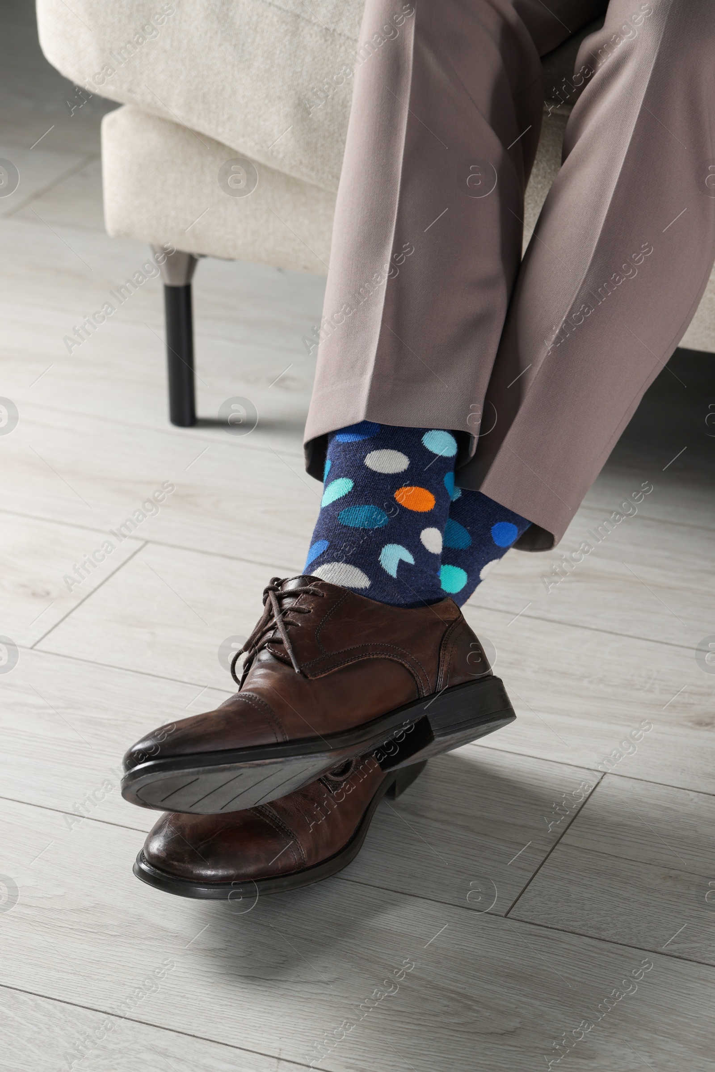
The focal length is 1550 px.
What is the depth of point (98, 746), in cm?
128.9
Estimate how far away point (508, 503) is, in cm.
120.5
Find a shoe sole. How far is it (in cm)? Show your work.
Pixel: (317, 755)
Edge pixels: (128, 800), (511, 707)
Size in the image = √((511 - 128)² + (800 - 707)²) = 394 px
True size ≈ 27.2 cm
Distance from the camera = focal length · true size / size in the image = 1550 · 27.2 / 394 = 107.0 cm
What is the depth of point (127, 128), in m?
1.66
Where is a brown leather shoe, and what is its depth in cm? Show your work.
Pixel: (321, 702)
Edge pixels: (122, 779), (479, 644)
Size in the image = √((479 - 122)² + (779 - 644)²) = 382 px
True size ≈ 27.2 cm
Distance from the camera = focal length · true size / size in the image = 1550 · 27.2 / 382 = 110.4 cm
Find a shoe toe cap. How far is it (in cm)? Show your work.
Pixel: (205, 734)
Edge pixels: (124, 756), (269, 719)
Size in the image = √((269 - 124)² + (756 - 719)²) = 150 px
True size ≈ 10.1 cm
Distance from the camera = focal length · true size / size in the image = 1550 · 10.1 / 150 = 104.4 cm
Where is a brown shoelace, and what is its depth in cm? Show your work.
Pixel: (273, 624)
Edge pixels: (237, 684), (304, 584)
Size in the image = √((304 - 237)² + (684 - 584)²) = 120 px
True size ≈ 8.8 cm
Distance from the camera = focal length · true size / size in the image = 1550 · 8.8 / 120 = 113.7 cm
